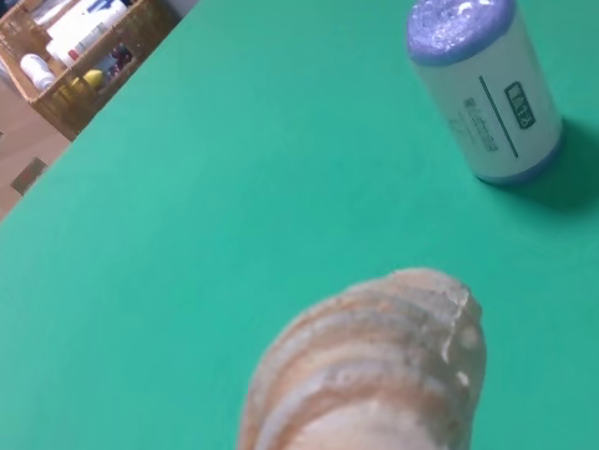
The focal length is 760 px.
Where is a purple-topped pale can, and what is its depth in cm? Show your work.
Pixel: (490, 89)
Edge pixels: (434, 101), (537, 63)
Span in pixels = √((537 − 434)² + (101 − 63)²) = 110 px
Actual span ≈ 6.1 cm
Depth = focal length × actual span / span in pixels = 760 × 6.1 / 110 = 42.1 cm
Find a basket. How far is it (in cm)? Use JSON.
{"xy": [80, 45], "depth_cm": 138.4}
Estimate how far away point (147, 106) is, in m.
0.745
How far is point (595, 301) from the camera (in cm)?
43.3
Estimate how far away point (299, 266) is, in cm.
54.6
